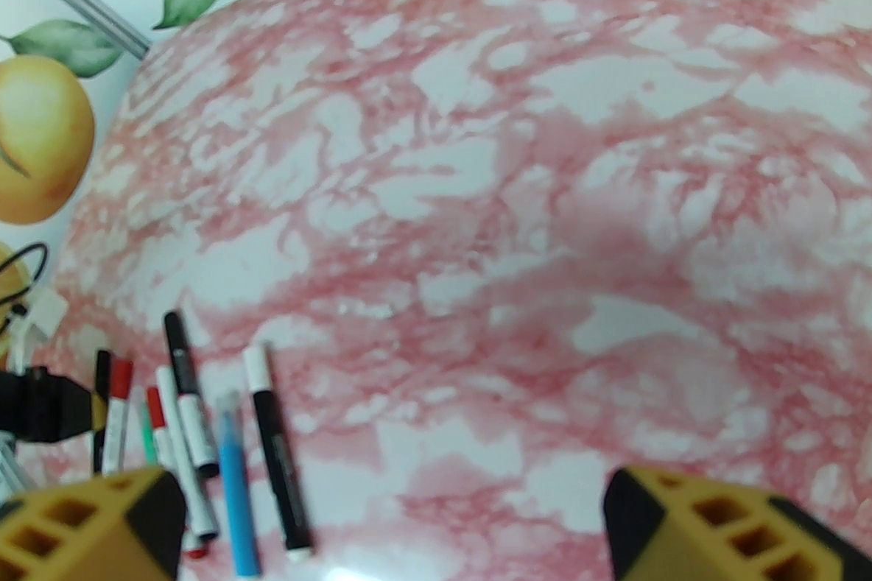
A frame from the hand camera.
Q: If this photo were cropped to just its right half, would most of the red cap near x=121, y=371 survive the crop?
A: No
Q: Suppose the image were accidentally flipped top-to-bottom. On which side of centre would the red cap near x=121, y=371 then be, right or left?
A: Left
